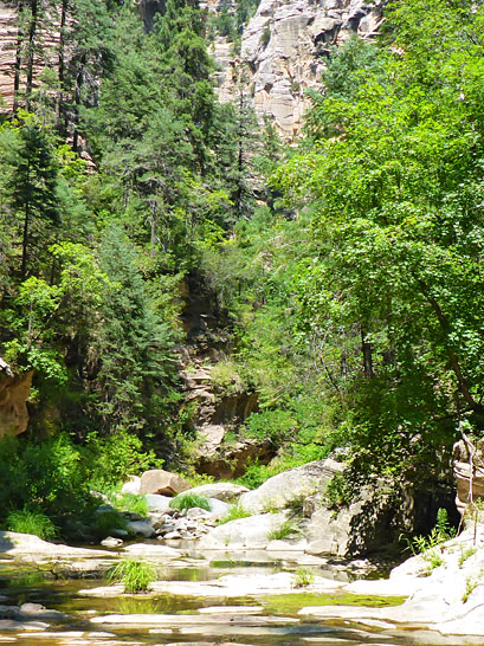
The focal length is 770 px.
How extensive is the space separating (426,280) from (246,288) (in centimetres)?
2687

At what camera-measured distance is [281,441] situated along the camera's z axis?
3149 cm

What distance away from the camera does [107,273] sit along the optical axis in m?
29.5

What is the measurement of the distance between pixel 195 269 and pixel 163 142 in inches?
239

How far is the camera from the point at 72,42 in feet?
136

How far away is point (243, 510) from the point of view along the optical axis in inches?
792

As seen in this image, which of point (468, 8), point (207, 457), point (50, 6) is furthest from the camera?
point (50, 6)

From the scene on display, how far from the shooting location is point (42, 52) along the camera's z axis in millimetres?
40940

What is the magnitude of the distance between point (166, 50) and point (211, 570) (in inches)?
1583

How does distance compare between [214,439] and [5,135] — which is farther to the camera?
[214,439]

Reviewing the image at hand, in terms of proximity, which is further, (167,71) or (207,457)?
(167,71)

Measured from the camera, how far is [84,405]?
2865 cm

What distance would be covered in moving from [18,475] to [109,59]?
97.6 ft

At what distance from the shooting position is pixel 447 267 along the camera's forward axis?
1093cm

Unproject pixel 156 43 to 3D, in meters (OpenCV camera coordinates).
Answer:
(-5.00, -16.22, 45.79)

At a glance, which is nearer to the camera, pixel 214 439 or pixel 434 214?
pixel 434 214

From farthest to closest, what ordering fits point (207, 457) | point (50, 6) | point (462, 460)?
point (50, 6)
point (207, 457)
point (462, 460)

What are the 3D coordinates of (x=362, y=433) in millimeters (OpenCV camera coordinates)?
(1950, 1805, 12466)

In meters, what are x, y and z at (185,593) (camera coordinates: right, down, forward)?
(-0.63, 2.97, 8.27)

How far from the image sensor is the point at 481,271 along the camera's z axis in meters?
11.0

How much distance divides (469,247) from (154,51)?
36.2 m

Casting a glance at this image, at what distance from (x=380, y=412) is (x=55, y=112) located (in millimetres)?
31120

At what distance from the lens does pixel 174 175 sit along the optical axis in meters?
37.5
